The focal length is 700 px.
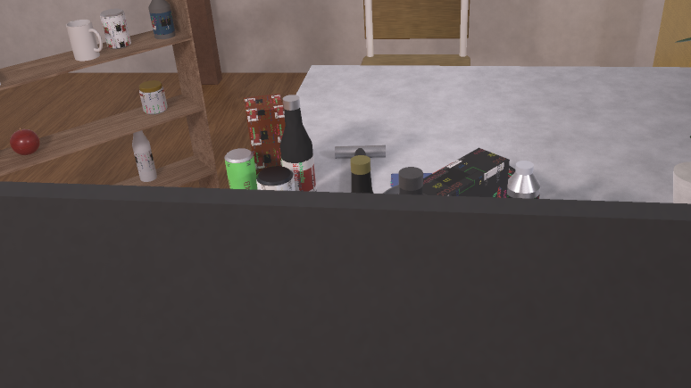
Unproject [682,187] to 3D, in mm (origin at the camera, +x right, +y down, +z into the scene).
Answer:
(604, -11, 1250)

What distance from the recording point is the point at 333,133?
164.9cm

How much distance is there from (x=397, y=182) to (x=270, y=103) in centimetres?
30.8

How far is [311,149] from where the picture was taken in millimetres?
1298

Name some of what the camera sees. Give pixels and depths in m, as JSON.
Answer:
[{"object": "bottle", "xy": [297, 146], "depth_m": 1.278}]

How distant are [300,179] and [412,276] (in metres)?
0.841

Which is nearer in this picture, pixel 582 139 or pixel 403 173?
pixel 403 173

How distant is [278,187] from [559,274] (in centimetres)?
80.7

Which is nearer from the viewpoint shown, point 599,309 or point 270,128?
point 599,309

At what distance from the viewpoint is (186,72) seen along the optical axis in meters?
2.445

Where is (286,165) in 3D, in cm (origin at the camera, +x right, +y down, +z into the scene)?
(-11.0, -5.3, 130.2)

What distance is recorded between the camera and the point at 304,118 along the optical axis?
173.0 centimetres

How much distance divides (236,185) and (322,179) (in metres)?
0.226

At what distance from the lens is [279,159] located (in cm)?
136.3

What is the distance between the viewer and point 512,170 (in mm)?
1335

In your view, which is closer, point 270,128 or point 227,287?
point 227,287

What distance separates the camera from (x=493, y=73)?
1.908m

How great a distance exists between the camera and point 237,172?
128.4 cm
